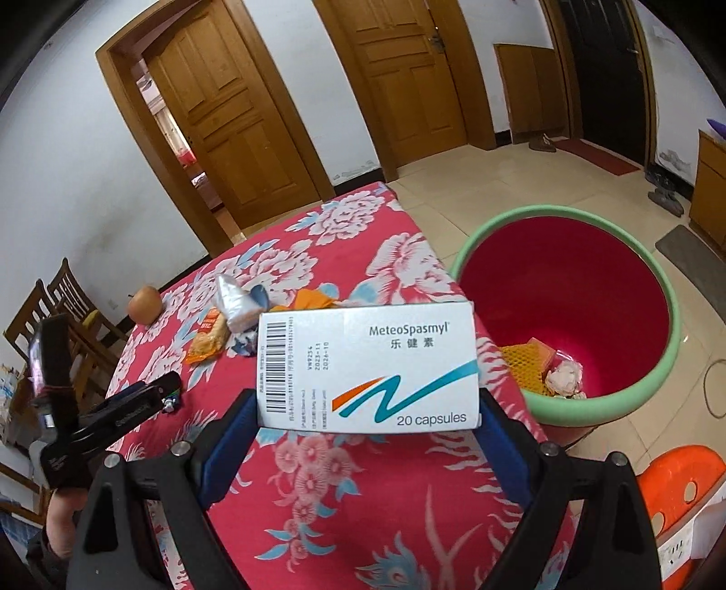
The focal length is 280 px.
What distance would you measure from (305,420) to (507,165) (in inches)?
77.80

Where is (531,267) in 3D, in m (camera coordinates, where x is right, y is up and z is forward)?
(0.215, 0.062, 0.309)

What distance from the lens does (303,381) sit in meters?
0.100

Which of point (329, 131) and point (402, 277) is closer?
point (402, 277)

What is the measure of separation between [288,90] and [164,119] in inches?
95.95

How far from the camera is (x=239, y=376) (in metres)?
0.231

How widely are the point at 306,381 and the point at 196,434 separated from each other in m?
0.182

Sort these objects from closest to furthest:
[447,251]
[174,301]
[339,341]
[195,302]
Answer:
[339,341], [195,302], [174,301], [447,251]

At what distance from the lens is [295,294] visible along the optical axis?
0.283 m

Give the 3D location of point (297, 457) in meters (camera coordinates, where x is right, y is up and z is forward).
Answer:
(-0.044, -0.094, 0.164)

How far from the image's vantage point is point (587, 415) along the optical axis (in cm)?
12.8

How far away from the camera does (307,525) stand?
13.0 centimetres

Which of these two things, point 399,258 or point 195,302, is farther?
point 195,302

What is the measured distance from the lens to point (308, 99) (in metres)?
1.264

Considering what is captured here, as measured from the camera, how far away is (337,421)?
94 mm

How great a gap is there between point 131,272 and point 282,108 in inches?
63.95

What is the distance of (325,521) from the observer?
0.129m

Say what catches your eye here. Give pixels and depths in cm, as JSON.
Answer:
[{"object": "bin", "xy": [566, 290], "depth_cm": 30.8}, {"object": "white medicine box", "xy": [367, 368], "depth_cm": 9.8}]
